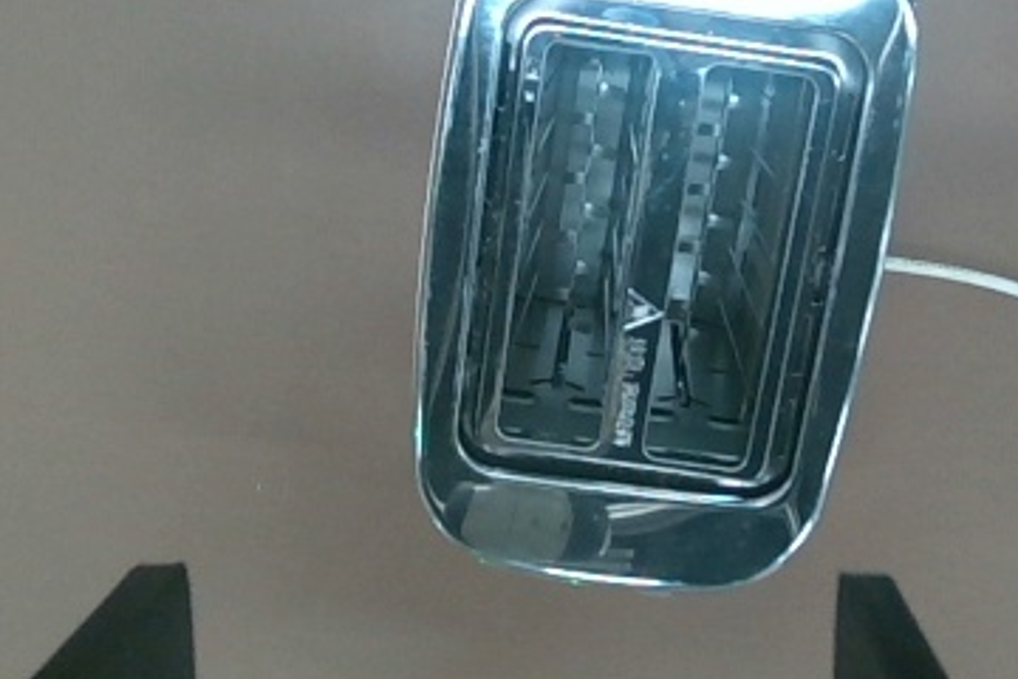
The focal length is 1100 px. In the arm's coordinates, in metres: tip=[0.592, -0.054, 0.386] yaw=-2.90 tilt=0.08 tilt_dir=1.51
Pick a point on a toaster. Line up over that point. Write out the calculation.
Toaster: at (660, 264)
Where the gripper would land: (580, 203)
Gap right in the image ≈ 0.029 m
Gap up in the image ≈ -0.004 m
Image right, in the arm's axes = (cos(yaw), sin(yaw)) = (cos(-2.90), sin(-2.90)) = (-0.971, -0.239)
Image up, in the arm's axes = (-sin(yaw), cos(yaw)) = (0.239, -0.971)
Move = gap right × image right + gap up × image up = 0.029 × (-0.971, -0.239) + (-0.004) × (0.239, -0.971) = (-0.029, -0.003) m
New position = tip + move = (0.592, -0.054) + (-0.029, -0.003) = (0.563, -0.057) m
Distance to move = √((-0.029)² + (-0.003)²) = 0.029 m
Already lined up (within 0.02 m)? 0.029 ≥ 0.02, so no
